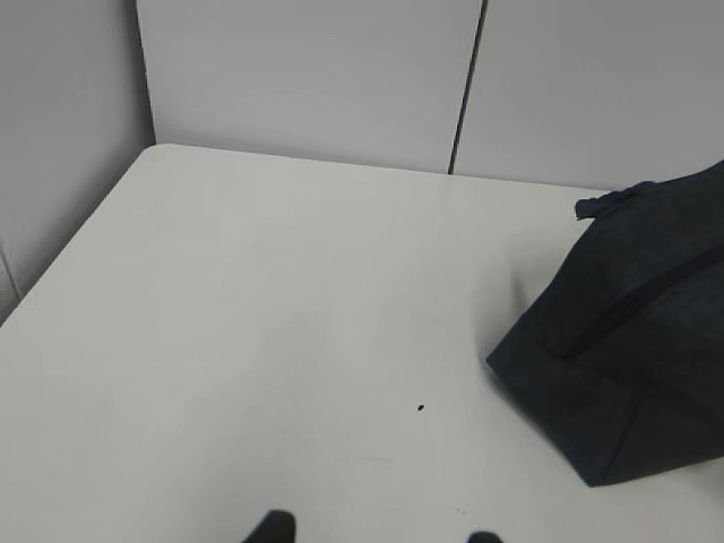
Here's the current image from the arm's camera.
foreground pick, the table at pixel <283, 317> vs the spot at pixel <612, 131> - the table at pixel <283, 317>
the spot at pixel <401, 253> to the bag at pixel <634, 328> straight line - 9.5 inches
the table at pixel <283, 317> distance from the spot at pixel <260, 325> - 0.8 inches
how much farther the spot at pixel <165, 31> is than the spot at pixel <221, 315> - 4.6 inches
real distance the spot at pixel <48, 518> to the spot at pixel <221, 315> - 7.2 inches
